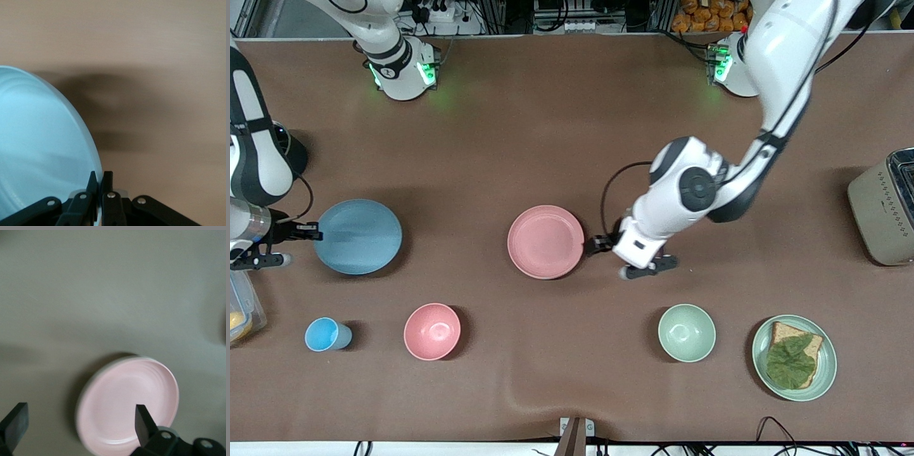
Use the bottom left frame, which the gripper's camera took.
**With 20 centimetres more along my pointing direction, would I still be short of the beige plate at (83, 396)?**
No.

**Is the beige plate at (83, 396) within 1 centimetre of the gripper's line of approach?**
No.

